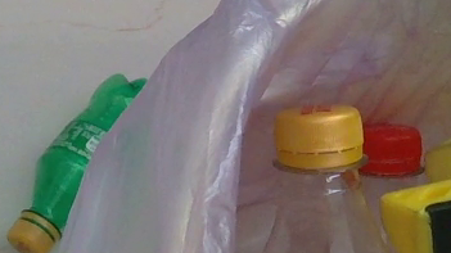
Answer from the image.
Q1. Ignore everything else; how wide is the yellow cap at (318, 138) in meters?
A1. 0.031 m.

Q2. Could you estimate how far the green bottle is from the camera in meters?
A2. 0.333 m.

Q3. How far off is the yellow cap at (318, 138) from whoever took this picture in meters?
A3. 0.178 m.

